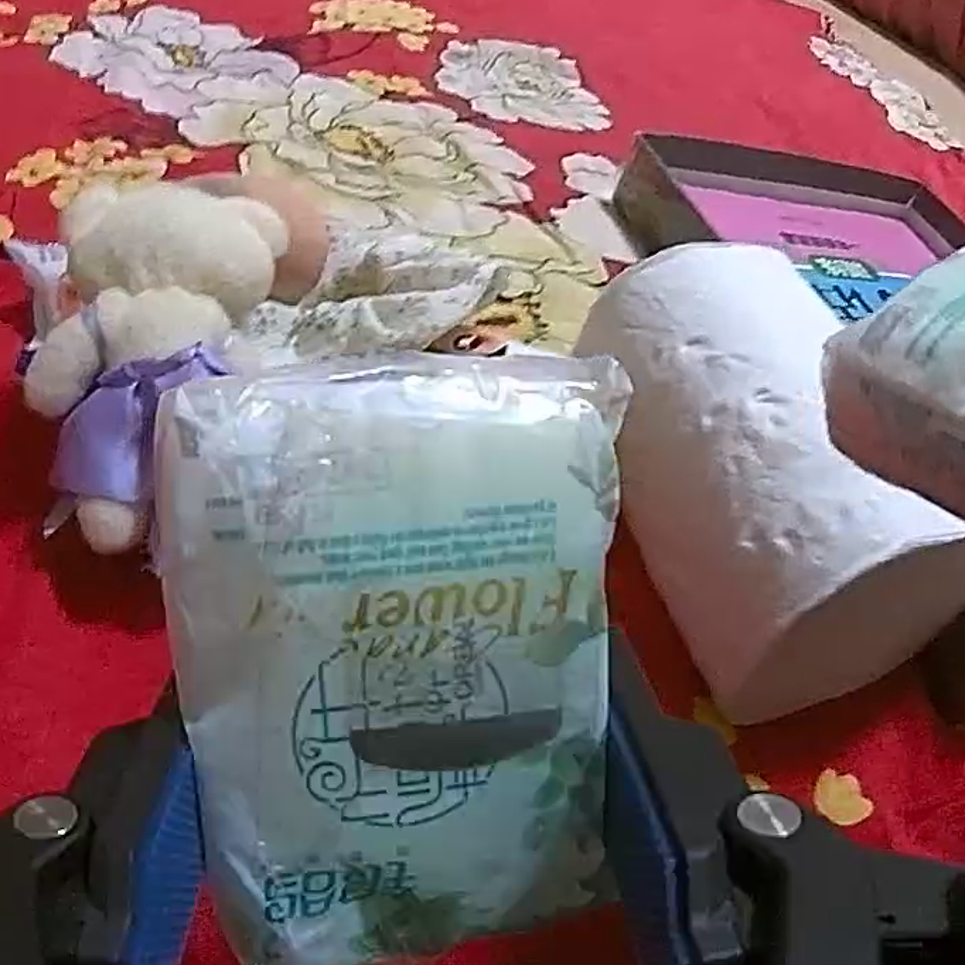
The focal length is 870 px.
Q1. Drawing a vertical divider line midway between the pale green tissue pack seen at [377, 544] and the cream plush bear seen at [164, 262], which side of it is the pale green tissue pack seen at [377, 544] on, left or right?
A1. Right.

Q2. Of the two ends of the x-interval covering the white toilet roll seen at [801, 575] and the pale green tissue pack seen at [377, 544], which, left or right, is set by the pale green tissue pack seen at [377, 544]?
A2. Left.

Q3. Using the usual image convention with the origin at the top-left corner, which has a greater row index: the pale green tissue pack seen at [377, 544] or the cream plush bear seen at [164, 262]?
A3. The pale green tissue pack.

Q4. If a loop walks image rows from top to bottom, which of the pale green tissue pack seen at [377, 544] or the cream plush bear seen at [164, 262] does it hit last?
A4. The pale green tissue pack.

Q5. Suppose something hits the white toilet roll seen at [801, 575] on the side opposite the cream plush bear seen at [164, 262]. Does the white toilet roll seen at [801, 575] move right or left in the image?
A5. Left.

